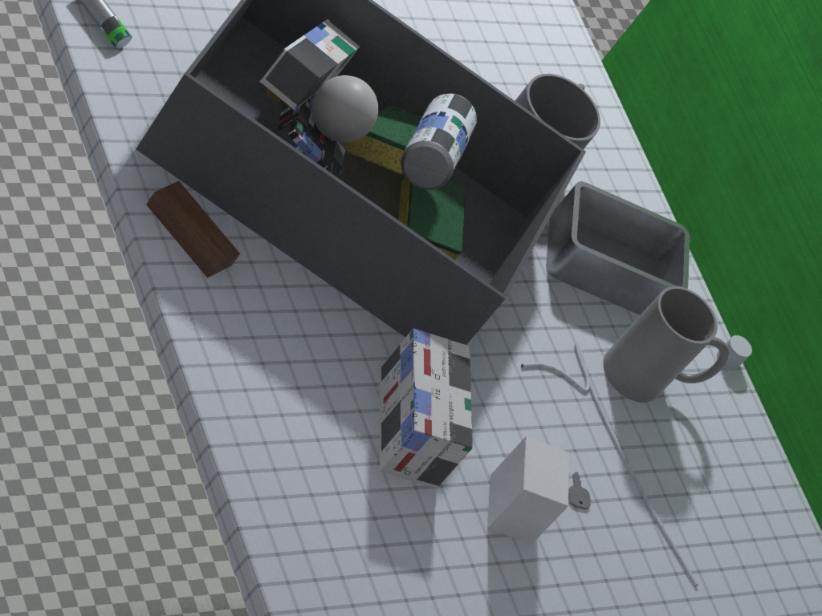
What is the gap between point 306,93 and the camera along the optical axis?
8.862ft

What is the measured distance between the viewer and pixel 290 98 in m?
2.705

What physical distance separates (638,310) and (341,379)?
0.407m

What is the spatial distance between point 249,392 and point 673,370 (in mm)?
472

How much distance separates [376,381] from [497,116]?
346 millimetres

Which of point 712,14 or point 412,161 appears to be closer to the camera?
point 412,161

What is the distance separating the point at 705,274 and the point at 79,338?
87.8 centimetres

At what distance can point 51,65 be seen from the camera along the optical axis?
391.7 centimetres

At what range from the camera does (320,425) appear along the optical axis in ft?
8.666

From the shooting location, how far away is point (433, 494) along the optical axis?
8.720ft

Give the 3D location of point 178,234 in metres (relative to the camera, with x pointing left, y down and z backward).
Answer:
(0.227, -0.072, -2.687)

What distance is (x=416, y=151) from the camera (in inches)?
107.19

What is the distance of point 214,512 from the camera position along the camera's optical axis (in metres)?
2.552

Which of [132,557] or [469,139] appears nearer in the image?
[469,139]

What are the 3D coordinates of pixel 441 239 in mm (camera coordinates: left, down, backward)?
(-32, -70, -2823)

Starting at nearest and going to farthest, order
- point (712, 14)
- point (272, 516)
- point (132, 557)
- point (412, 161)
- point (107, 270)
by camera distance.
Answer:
point (272, 516)
point (412, 161)
point (712, 14)
point (132, 557)
point (107, 270)

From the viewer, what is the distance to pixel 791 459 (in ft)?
10.326

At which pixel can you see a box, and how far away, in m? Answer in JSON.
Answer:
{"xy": [309, 63], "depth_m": 2.708}
